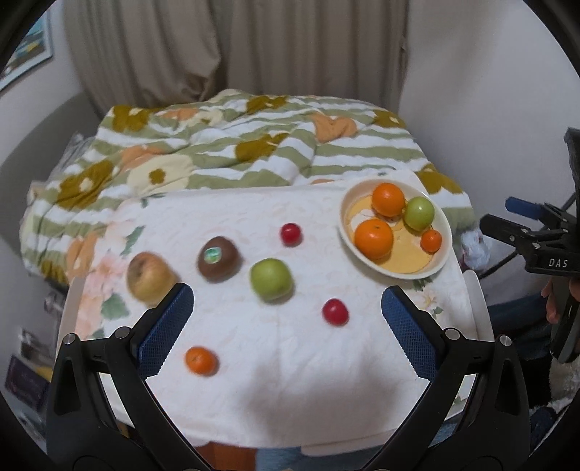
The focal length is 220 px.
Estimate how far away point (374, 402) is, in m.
0.18
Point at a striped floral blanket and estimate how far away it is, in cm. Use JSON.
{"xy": [254, 152], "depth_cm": 74.7}
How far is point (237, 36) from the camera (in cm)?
91.2
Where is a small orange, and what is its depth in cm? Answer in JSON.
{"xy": [201, 359], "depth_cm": 20.0}
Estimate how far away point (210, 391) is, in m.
0.20
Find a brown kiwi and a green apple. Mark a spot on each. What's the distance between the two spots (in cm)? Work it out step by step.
Brown kiwi: at (218, 258), depth ≈ 27.3 cm
Green apple: at (271, 280), depth ≈ 24.8 cm
Difference across the image ≈ 7.2 cm
Depth difference = 27.3 - 24.8 = 2.5 cm
Total distance = √(difference across the image² + depth difference²) = √(7.2² + 2.5²) = 7.6 cm
